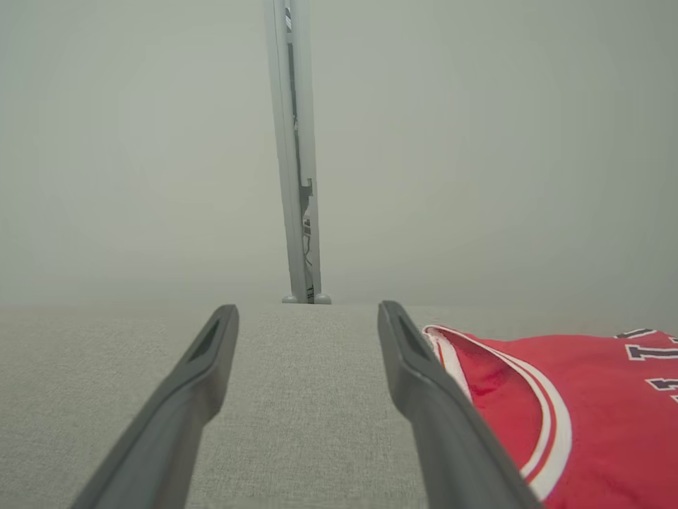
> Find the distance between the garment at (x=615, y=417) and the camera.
23.2 centimetres
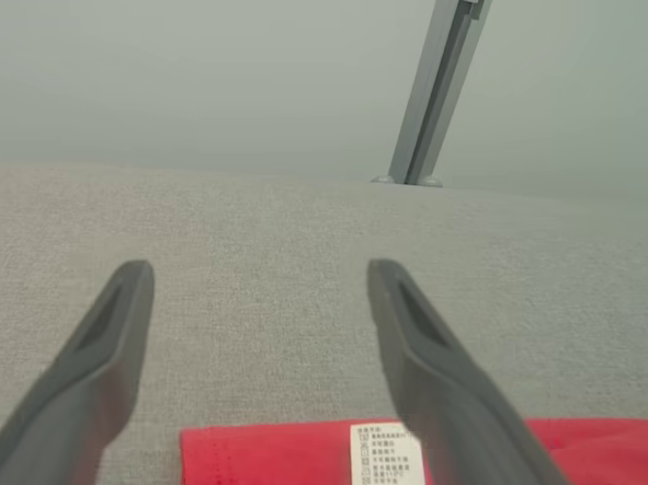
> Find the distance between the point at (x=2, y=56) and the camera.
62.5 centimetres
